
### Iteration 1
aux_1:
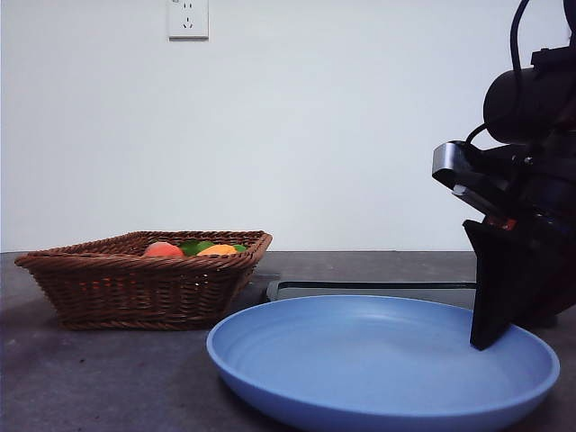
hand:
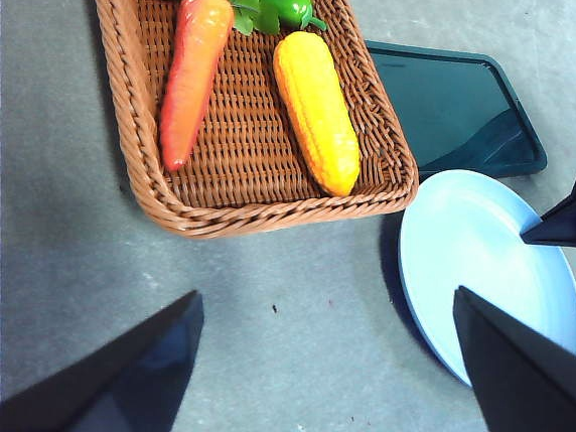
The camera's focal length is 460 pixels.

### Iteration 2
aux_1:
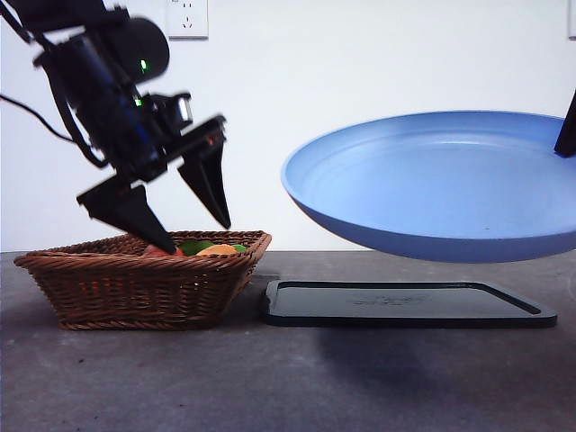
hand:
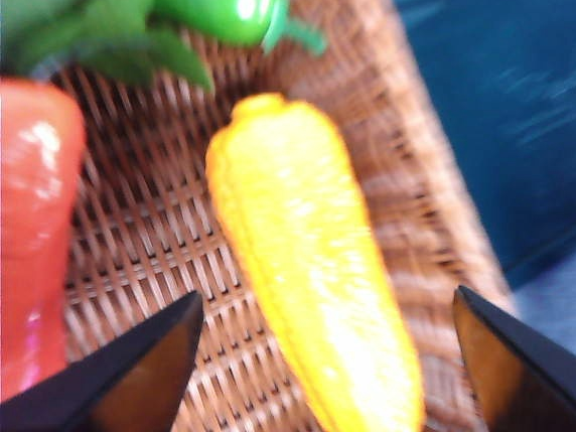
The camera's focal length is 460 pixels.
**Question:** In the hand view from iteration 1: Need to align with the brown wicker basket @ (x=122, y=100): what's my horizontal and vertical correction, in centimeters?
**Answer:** 11.5 cm to the left, 2.9 cm up

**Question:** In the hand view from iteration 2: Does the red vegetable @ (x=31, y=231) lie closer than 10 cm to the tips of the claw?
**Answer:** Yes

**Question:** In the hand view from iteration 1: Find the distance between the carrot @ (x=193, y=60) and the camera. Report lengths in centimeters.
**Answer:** Approx. 31.4 cm

